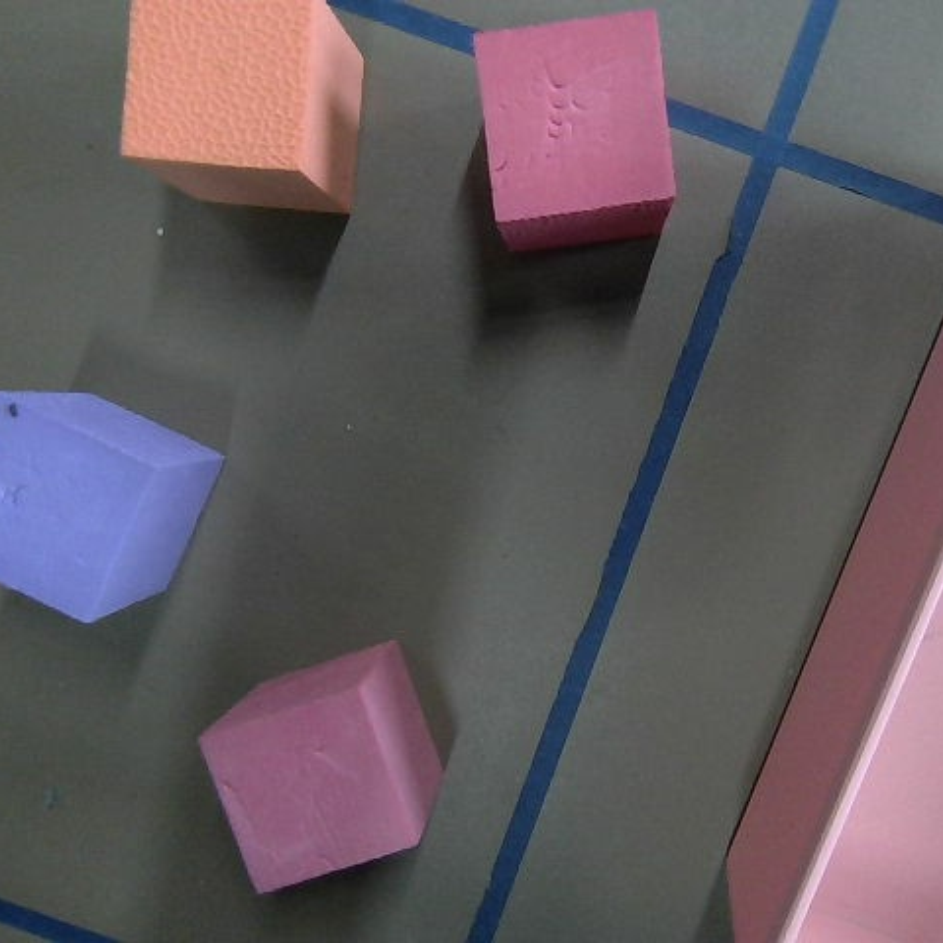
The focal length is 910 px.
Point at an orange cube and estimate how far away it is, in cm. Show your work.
Pixel: (244, 97)
Edges: (127, 91), (360, 108)
Size in pixels = √((360 − 127)² + (108 − 91)²) = 234 px
Physical size ≈ 8.1 cm
Distance from the camera = focal length × physical size ÷ size in pixels = 910 × 8.1 ÷ 234 = 31.5 cm
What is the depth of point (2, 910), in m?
0.373
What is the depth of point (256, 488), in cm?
36.1
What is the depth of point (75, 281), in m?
0.356
